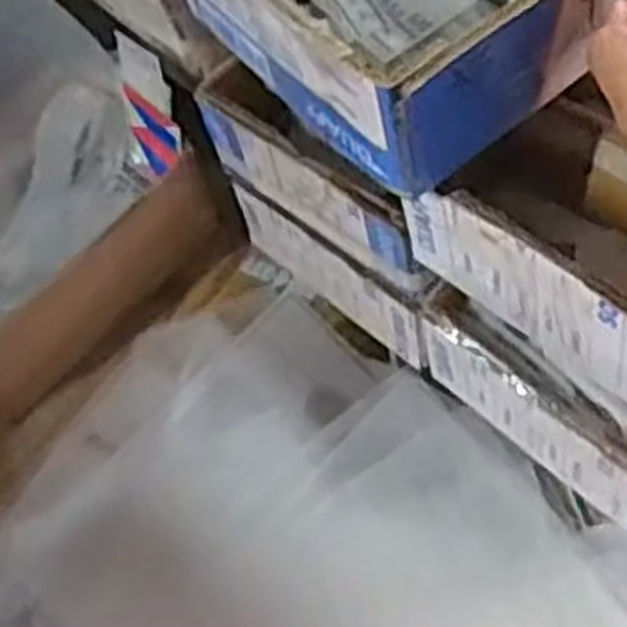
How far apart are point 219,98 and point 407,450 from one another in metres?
0.24

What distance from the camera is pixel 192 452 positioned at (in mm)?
698

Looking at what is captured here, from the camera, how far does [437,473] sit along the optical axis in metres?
0.68

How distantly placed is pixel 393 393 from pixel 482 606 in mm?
141

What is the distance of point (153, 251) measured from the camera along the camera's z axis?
76.1 centimetres

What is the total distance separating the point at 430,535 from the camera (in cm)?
67.1

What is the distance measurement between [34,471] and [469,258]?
37.0cm

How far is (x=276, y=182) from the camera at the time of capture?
633mm

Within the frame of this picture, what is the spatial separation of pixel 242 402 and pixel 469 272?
0.24 m

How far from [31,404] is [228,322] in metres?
0.14

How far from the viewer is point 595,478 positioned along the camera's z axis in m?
0.52

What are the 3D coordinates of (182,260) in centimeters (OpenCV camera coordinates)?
(-8.8, -3.7, 78.2)

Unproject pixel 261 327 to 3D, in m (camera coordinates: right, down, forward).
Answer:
(-0.032, 0.009, 0.721)

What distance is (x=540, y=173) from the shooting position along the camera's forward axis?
0.52 m

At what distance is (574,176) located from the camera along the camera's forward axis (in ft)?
1.66

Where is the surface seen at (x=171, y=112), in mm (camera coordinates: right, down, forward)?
(-89, -128, 721)

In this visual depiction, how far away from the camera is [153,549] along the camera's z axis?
699 millimetres

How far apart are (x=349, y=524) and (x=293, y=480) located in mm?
44
